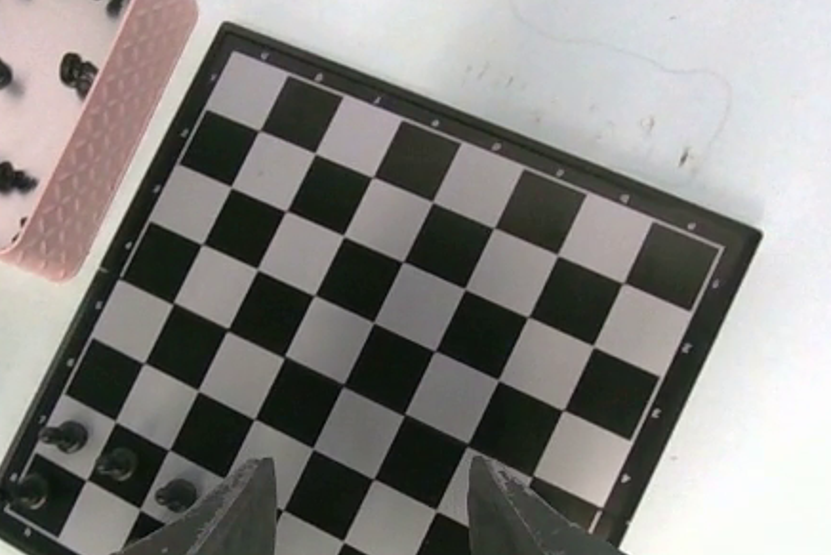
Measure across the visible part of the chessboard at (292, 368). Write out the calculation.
Real size ≈ 27.9 cm
Edge pixels: (95, 275), (626, 526)
Apparent size = √((626 - 95)² + (526 - 275)²) = 587 px
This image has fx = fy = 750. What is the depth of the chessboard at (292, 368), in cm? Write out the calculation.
Distance from the camera = focal length · real size / apparent size = 750 · 27.9 / 587 = 35.6 cm
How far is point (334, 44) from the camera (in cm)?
38.1
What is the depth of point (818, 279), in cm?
33.1
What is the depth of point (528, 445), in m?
0.33
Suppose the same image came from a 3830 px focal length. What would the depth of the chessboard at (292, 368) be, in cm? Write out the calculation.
Distance from the camera = focal length · real size / apparent size = 3830 · 27.9 / 587 = 182.0 cm
